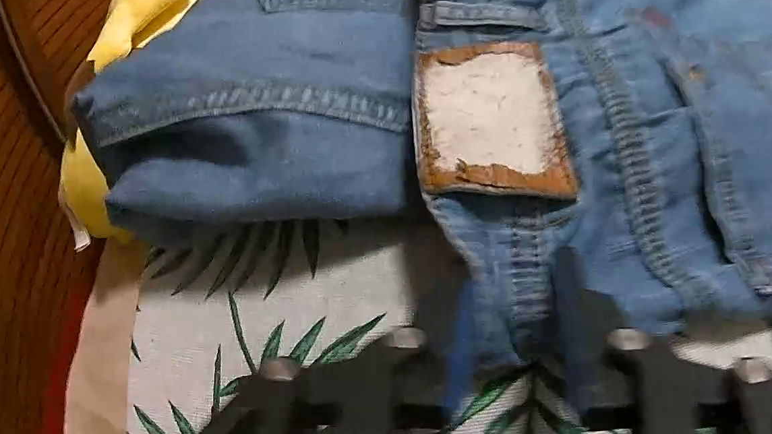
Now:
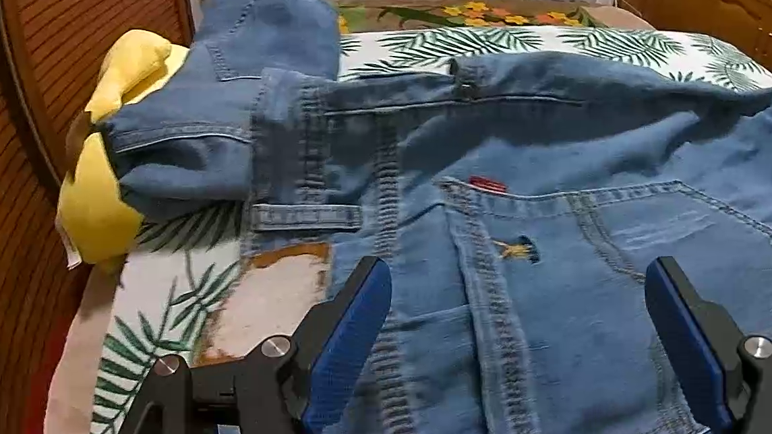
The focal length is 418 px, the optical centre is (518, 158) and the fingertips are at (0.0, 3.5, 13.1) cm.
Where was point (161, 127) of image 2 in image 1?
[172, 97]
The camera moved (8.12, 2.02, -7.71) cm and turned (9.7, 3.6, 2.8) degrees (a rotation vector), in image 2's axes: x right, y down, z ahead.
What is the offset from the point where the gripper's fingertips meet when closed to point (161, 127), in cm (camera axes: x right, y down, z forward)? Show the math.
Match in image 1: (172, 97)
Lens distortion: large, but it has little effect on this depth
Without the rotation = (172, 97) rotated by (-9.7, -3.6, -2.8) degrees = (127, 185)
Disparity in y = 185 - 127 = 58 px
Pixels from centre = 185 - 158 = 27 px
Depth = (focal length · move down - pixels from centre · move ahead) / disparity = (418 · 2.02 - 27 · (-7.71)) / 58 = (844.36 - (-208.17)) / 58 = 1052.53 / 58 = 18.1 cm
Right of the camera ≈ -21.3 cm
Down from the camera ≈ -1.9 cm
Offset = (right, down, depth) - fingertips = (-21.3, -1.9, 18.1) - (0.0, 3.5, 13.1) = (-21.3, -5.4, 5.0) cm
Between the fingers? no
